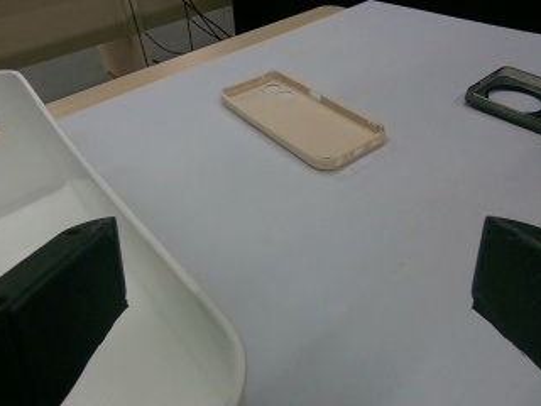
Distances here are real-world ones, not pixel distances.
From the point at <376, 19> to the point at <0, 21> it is 138.4 centimetres.
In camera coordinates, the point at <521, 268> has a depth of 7.6 centimetres.
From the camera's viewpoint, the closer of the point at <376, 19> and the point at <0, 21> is the point at <376, 19>.
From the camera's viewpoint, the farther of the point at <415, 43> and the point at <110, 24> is the point at <110, 24>.
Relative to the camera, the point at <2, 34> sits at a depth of 131.3 centimetres.
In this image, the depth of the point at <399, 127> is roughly 34.4 centimetres.
